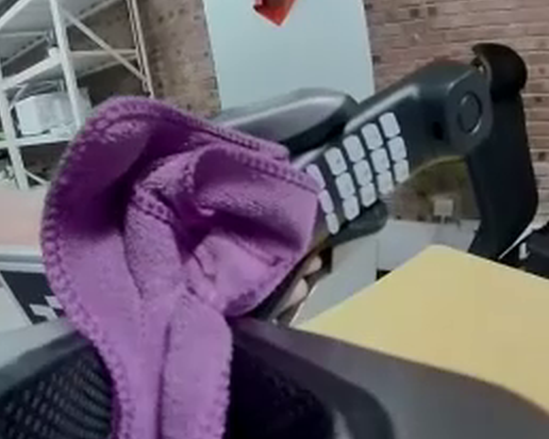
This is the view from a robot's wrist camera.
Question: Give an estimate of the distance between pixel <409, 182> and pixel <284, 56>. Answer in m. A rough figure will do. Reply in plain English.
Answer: 0.92 metres

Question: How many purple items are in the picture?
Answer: There is one purple item, a cloth.

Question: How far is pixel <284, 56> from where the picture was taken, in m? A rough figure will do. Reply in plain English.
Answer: It's about 0.93 metres away.

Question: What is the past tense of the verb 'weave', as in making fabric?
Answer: Wove

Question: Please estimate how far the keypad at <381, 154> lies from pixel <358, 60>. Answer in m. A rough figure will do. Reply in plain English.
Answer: Roughly 0.85 metres.

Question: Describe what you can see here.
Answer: A purple cloth hangs in front of a dark device with pale grey buttons, above a black object with a mesh-like texture. A flat yellow surface is on the right. Behind them are brick walls, a pale panel with something red at the top, and white shelves on the left.

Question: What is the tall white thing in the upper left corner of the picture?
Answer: It is a set of shelves.

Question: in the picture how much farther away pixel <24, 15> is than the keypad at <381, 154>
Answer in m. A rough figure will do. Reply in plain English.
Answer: By about 1.15 metres.

